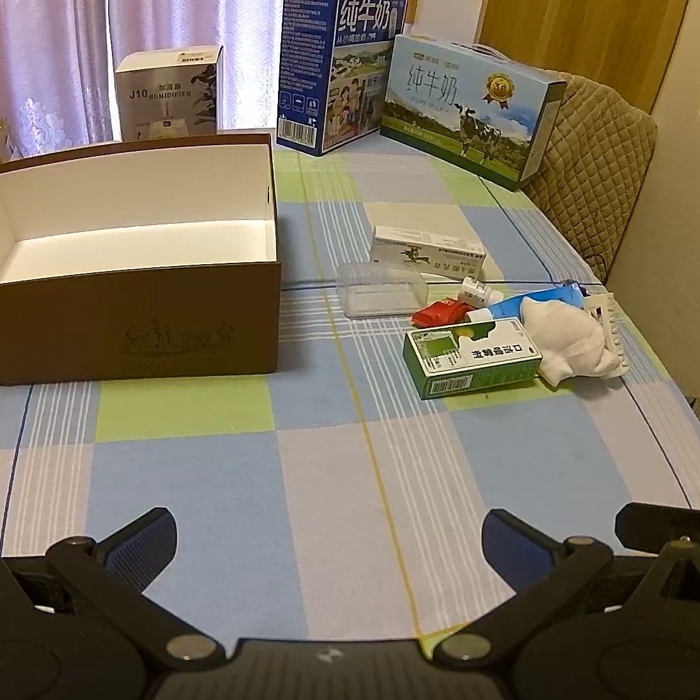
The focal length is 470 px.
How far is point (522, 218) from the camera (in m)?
0.624
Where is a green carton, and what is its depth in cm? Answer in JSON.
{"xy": [471, 365], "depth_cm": 38.0}
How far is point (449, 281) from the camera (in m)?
0.507
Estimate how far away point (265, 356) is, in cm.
38.1
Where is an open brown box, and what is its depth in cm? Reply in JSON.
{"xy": [90, 339], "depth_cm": 33.4}
